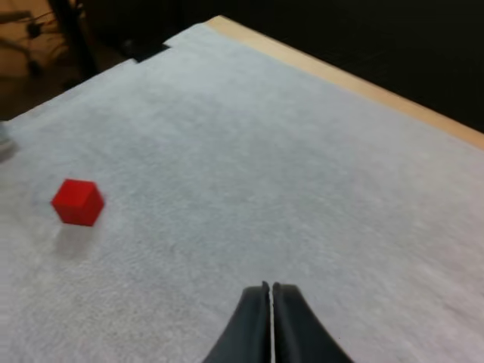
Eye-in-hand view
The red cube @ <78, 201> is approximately 2.3 inches in width.
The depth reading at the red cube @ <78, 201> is 21.0 inches.
